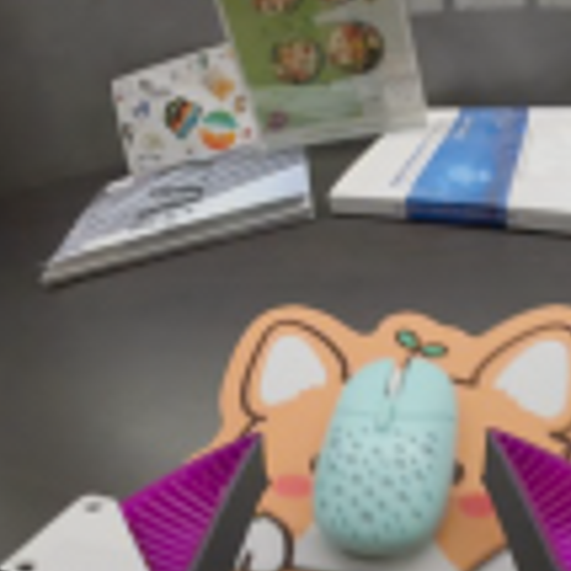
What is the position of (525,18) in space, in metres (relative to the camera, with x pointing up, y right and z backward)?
(0.320, 0.275, -0.436)

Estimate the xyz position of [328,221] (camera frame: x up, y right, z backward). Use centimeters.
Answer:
(5.7, 3.7, -41.2)

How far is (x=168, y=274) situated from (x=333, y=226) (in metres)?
0.153

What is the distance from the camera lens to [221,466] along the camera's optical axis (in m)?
0.141

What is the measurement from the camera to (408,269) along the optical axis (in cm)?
32.9

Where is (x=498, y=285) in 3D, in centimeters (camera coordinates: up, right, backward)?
(-0.1, 14.1, -28.9)

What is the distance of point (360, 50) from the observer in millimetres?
459

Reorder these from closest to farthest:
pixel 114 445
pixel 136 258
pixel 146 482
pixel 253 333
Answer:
pixel 146 482 → pixel 114 445 → pixel 253 333 → pixel 136 258

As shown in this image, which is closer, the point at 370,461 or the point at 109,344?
the point at 370,461

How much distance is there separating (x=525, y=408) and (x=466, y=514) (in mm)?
67

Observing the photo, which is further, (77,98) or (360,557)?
(77,98)

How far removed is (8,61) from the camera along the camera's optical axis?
67.3 centimetres

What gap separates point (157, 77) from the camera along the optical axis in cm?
59.2

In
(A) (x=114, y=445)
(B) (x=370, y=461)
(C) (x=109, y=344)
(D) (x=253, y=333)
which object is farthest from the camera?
(C) (x=109, y=344)

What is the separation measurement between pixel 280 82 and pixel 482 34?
9.99 inches

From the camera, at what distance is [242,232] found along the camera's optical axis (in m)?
0.424

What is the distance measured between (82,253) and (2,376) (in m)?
0.157

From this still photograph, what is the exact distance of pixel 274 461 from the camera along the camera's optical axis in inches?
8.92

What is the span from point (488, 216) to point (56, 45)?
2.339 feet

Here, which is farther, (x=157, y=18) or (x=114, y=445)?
(x=157, y=18)

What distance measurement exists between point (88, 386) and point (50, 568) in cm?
25.9

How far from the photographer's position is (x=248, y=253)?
404 mm

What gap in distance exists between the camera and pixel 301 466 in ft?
0.721
